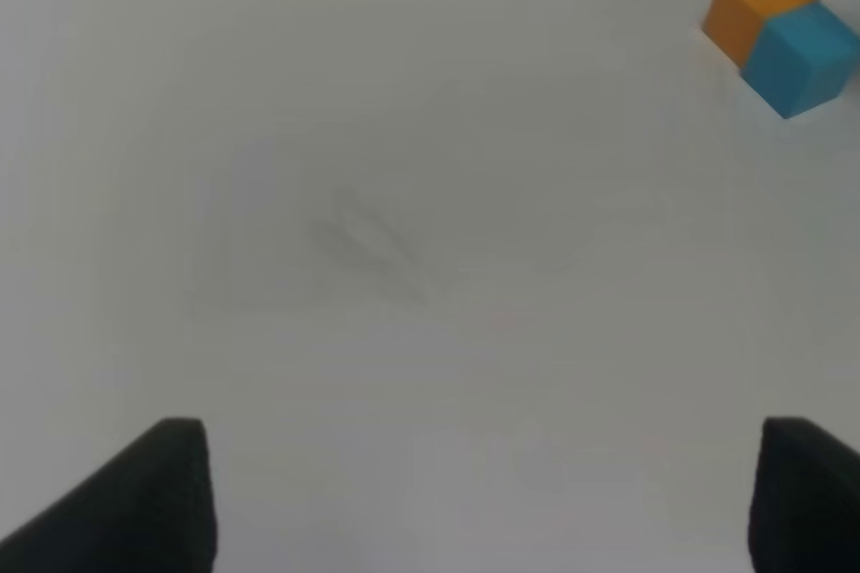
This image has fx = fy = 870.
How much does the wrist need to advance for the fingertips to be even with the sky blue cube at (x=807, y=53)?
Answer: 342 mm
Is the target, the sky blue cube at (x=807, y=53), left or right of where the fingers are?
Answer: right
